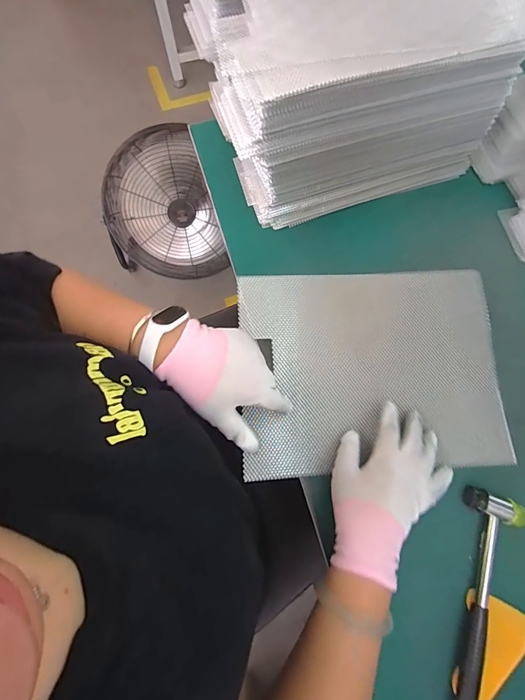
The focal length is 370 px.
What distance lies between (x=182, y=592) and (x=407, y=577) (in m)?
0.36

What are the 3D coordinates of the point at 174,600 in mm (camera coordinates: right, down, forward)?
(-55, 155, 263)

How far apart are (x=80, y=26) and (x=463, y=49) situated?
2.05m

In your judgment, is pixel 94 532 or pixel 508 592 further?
pixel 508 592

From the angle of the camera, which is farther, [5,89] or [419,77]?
[5,89]

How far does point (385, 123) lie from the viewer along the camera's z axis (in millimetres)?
413

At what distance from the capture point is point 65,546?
235 millimetres

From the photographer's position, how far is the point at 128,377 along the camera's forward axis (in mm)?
331

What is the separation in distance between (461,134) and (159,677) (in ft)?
2.08

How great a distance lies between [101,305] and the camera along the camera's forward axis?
1.263 ft

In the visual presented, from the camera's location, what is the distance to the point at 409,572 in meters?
0.51

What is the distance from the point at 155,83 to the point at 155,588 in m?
1.92

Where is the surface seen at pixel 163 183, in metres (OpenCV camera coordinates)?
(-0.284, -0.490, 1.028)

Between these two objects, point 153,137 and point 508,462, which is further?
point 153,137

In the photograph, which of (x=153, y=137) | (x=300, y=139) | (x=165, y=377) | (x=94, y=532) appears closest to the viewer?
(x=94, y=532)

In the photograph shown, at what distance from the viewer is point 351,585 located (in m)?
0.38

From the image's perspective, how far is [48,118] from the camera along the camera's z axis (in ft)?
5.38

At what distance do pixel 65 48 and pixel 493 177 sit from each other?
202.8 cm

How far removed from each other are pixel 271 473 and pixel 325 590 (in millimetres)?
120

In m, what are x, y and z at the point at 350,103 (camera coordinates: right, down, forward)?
(0.097, -0.274, 0.377)

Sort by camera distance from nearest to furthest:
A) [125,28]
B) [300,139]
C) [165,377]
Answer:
[165,377]
[300,139]
[125,28]

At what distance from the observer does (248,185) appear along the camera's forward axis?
1.738 ft

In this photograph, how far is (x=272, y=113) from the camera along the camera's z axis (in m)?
0.36
